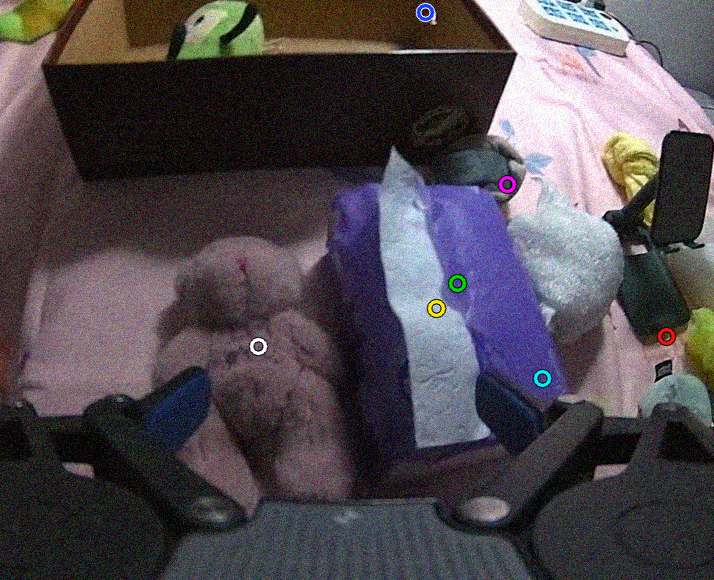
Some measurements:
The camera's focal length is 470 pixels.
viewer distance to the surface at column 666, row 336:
31.8 centimetres
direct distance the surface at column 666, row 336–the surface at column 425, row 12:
39.3 centimetres
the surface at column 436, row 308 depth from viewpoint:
21.3 centimetres
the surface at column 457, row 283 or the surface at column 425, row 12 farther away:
the surface at column 425, row 12
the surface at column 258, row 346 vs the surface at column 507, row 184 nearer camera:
the surface at column 258, row 346
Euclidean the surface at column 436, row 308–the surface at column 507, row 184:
15.0 centimetres
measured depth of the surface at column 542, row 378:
21.2 centimetres
